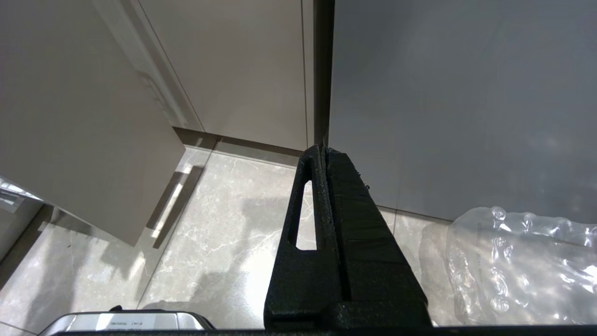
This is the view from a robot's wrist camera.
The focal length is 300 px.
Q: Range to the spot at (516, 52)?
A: About 37.8 centimetres
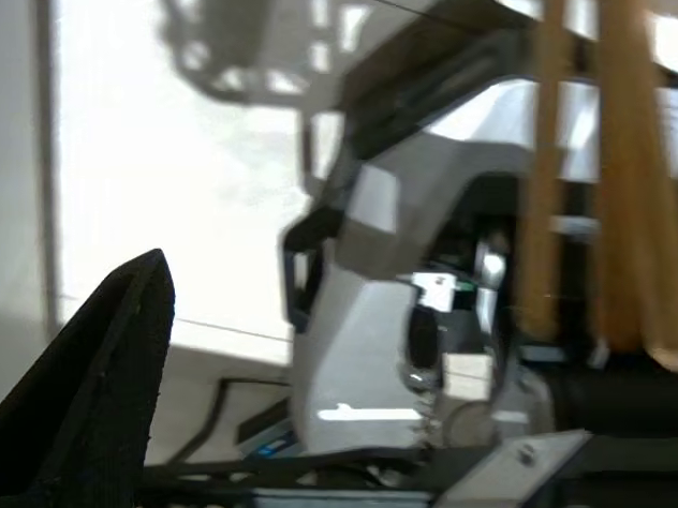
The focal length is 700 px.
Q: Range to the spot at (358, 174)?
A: About 62.0 centimetres
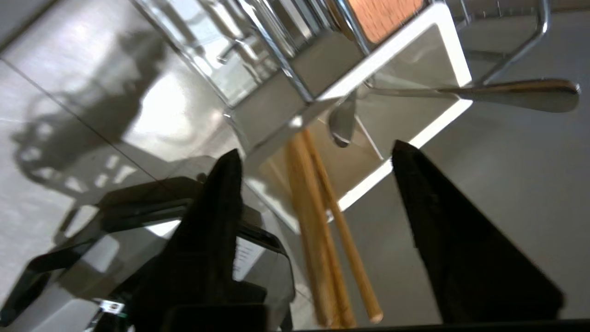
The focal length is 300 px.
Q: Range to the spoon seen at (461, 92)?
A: About 20.8 centimetres
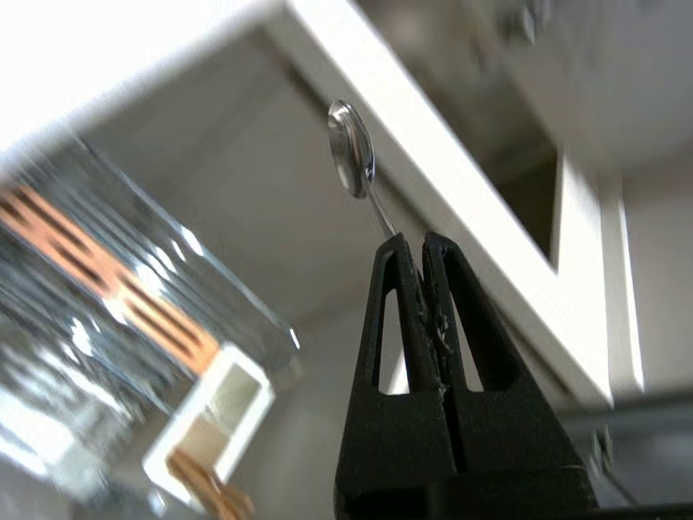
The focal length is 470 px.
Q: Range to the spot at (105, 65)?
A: About 25.8 centimetres
